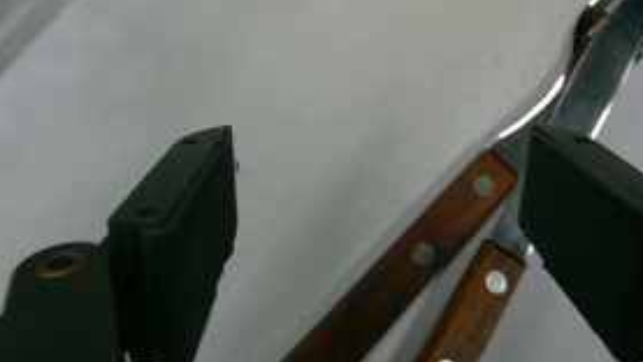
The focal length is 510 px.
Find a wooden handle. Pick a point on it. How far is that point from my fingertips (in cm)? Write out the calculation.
Where the fingertips would meet: at (383, 159), depth ~ 11.4 cm
Wooden handle: at (342, 337), depth ~ 14.1 cm
Ahead = object depth - fingertip depth = 14.1 - 11.4 = 2.7 cm
Right of the fingertips ~ -0.9 cm
Down from the fingertips ~ 5.2 cm
Straight-line distance = sqrt(ahead**2 + right**2 + down**2) = sqrt(2.7**2 + (-0.9)**2 + 5.2**2) = 5.9 cm
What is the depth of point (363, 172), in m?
0.16
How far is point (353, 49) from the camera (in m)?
0.17
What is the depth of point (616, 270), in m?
0.08
